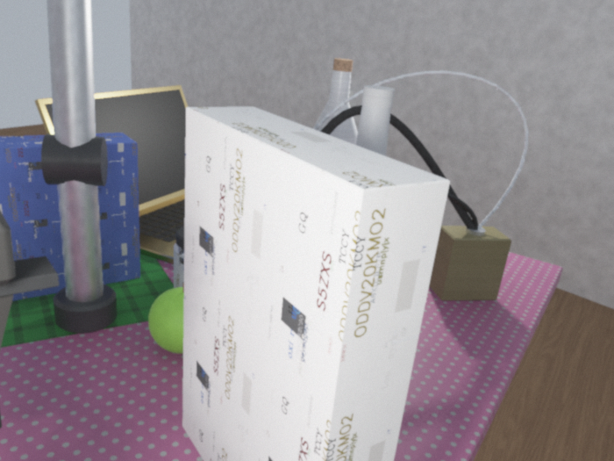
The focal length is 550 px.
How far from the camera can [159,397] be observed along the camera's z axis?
535mm

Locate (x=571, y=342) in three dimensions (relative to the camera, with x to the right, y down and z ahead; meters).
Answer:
(1.204, 0.508, 2.495)

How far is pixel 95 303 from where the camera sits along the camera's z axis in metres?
0.621

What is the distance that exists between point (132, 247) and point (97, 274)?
12.0cm

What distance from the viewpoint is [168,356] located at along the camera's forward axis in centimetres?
59.8

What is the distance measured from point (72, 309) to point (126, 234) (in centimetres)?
14.7

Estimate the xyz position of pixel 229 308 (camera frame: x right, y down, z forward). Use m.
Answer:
(-0.054, 0.054, 0.378)

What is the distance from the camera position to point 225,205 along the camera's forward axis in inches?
14.22

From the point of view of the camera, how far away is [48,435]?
47.4cm

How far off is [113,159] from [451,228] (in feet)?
1.535

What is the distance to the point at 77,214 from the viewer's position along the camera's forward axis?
582mm

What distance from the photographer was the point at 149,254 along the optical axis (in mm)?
826

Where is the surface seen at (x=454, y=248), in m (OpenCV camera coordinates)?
(0.204, 0.025, 0.755)

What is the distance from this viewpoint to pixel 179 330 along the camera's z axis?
57.0cm

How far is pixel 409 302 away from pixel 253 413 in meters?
0.146

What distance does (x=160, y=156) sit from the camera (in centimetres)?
104.2

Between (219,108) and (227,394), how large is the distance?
0.691 feet

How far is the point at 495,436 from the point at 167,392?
161.4cm
